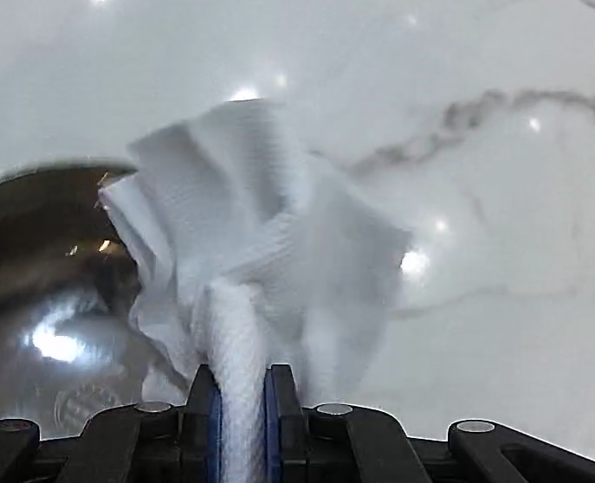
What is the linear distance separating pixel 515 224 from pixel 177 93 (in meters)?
0.176

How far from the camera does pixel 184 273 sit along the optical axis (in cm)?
14.8

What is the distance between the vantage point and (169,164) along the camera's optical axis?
0.499ft

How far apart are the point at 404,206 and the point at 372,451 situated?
0.719 feet

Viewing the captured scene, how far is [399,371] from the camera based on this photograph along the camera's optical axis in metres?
0.261

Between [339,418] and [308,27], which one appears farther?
[308,27]

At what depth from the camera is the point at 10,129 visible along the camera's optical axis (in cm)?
26.6

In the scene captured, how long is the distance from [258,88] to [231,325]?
0.199m

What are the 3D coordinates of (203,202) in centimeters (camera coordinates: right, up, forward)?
(-2.2, 0.9, 15.0)

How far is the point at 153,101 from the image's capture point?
0.291 metres

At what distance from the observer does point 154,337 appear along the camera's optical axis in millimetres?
148

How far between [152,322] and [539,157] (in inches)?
10.16

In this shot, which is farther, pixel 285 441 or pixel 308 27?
pixel 308 27

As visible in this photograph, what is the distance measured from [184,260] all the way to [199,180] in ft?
0.063

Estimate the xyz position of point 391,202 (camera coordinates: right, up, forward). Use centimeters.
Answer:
(4.4, 1.8, 29.8)

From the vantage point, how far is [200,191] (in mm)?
151

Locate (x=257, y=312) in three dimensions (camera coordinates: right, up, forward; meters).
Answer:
(-0.008, -0.015, 0.135)

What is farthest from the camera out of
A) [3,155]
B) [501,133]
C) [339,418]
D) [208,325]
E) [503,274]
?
[501,133]

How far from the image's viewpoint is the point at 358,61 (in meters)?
0.334

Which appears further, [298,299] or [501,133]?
[501,133]

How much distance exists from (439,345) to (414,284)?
0.096ft

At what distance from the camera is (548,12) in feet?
1.319

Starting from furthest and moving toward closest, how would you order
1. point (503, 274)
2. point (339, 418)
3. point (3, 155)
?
point (503, 274)
point (3, 155)
point (339, 418)
